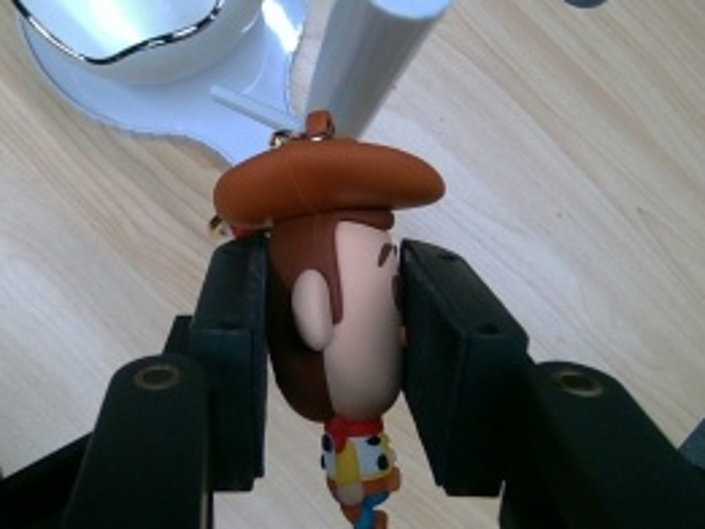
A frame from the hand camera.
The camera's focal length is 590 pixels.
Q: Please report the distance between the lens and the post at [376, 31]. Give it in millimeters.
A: 107
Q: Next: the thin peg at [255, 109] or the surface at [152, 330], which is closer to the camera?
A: thin peg at [255, 109]
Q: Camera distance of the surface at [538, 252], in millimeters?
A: 380
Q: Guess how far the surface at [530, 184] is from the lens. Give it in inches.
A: 15.0
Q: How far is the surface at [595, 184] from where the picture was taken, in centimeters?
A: 38.8
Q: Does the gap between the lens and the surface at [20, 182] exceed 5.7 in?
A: yes
